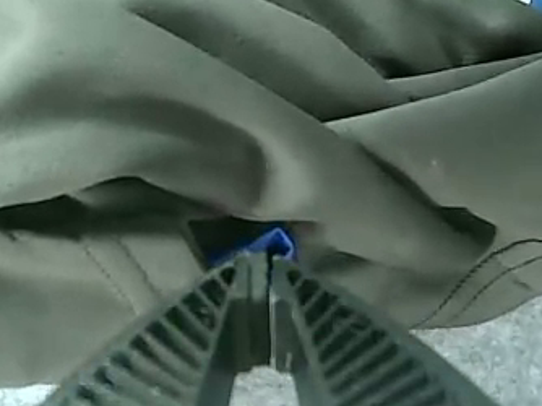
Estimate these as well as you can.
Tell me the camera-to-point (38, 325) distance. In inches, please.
6.2 in.

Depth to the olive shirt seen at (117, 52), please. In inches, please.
5.3 in.

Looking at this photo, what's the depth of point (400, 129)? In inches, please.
6.2 in.

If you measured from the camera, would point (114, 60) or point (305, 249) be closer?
Point (114, 60).

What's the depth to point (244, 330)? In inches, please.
4.8 in.

